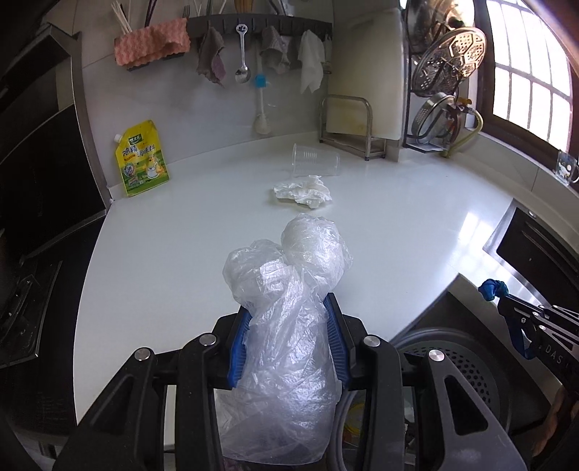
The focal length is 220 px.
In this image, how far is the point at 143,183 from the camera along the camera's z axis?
464 millimetres

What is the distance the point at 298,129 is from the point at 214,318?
24.38 inches

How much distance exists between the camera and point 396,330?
0.595 feet

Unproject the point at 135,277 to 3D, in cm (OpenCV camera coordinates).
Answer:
(-20.9, 4.8, 24.6)

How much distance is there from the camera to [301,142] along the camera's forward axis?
65.9 centimetres

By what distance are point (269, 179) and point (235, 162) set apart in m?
0.167

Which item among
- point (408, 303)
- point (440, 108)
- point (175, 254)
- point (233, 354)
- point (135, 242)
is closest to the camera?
point (233, 354)

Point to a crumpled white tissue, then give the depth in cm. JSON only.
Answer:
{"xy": [302, 190], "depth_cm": 35.9}

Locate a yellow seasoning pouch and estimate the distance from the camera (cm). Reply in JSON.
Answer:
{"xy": [141, 159], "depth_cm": 44.4}

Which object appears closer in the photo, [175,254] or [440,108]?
[175,254]

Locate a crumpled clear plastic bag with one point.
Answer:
(286, 308)

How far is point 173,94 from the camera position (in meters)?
0.411

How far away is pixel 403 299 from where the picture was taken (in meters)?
0.208

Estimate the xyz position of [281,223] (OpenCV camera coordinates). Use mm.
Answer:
(-11, -27, 322)

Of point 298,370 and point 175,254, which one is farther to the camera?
point 175,254

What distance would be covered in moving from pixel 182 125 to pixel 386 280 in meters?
0.573

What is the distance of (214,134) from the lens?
530mm

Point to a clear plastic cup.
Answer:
(315, 165)

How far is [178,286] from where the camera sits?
0.236 metres

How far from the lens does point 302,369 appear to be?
90 mm
